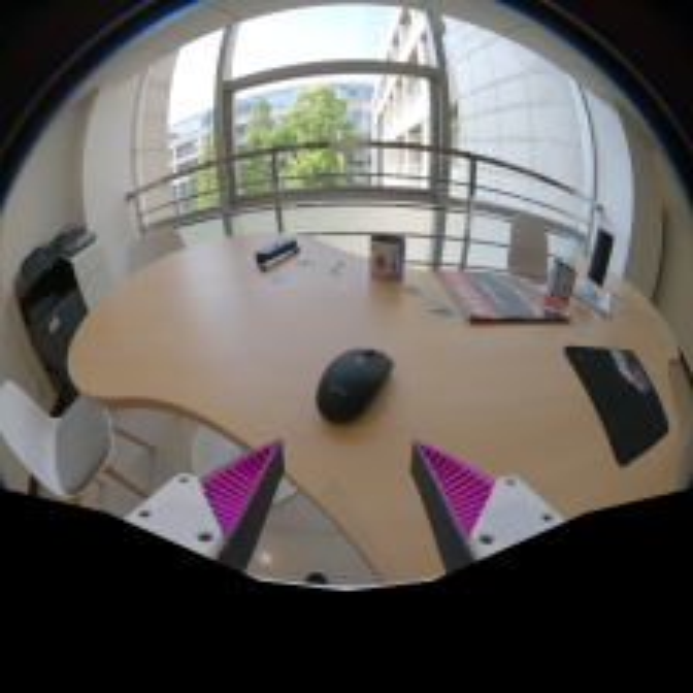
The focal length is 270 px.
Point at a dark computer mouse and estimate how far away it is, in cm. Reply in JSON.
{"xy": [351, 385], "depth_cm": 27.1}
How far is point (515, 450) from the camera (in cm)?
22.8
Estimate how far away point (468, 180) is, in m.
1.40
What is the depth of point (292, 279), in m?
0.55
